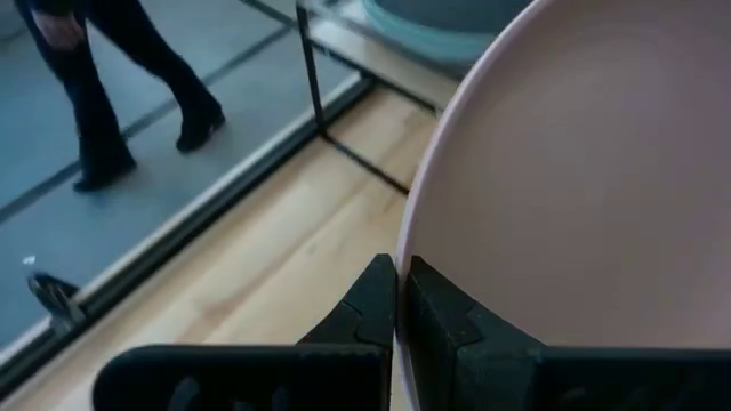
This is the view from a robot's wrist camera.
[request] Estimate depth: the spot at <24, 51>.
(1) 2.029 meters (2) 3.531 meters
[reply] (1) 2.029 meters
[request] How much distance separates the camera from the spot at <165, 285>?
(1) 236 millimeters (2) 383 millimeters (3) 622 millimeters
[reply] (2) 383 millimeters
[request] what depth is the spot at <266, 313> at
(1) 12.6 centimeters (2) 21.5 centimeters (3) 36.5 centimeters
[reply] (3) 36.5 centimeters
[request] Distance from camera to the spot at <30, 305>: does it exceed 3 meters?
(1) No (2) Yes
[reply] (1) No
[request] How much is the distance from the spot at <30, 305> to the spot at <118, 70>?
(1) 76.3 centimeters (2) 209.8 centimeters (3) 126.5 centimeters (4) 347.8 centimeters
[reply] (3) 126.5 centimeters
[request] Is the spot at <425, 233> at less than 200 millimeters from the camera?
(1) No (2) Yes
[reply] (2) Yes
